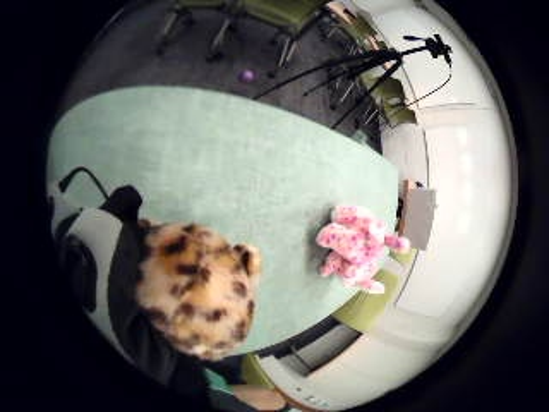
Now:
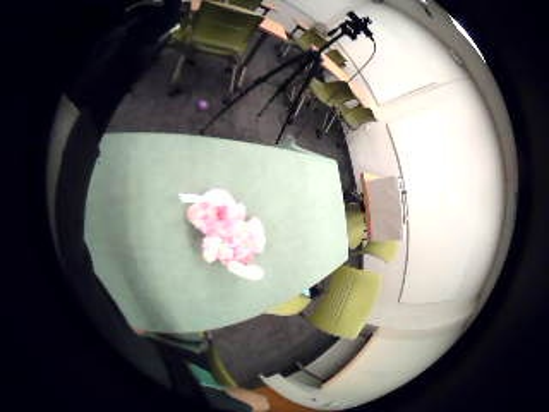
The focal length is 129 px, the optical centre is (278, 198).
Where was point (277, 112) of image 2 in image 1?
[321, 95]
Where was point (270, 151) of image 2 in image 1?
[372, 155]
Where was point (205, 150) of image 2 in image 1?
[333, 143]
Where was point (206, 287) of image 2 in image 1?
[308, 302]
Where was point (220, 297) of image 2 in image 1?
[313, 308]
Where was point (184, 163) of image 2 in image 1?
[314, 158]
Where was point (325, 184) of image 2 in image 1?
[392, 191]
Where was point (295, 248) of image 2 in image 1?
hidden
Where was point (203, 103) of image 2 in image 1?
[248, 75]
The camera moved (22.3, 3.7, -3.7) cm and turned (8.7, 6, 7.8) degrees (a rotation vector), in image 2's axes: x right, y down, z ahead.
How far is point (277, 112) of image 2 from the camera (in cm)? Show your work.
Match in image 1: (321, 95)
Lens distortion: too large to triangulate
Estimated depth: about 139.2 cm
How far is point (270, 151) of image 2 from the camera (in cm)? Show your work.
Match in image 1: (372, 155)
Lens distortion: too large to triangulate
Estimated depth: about 35.5 cm
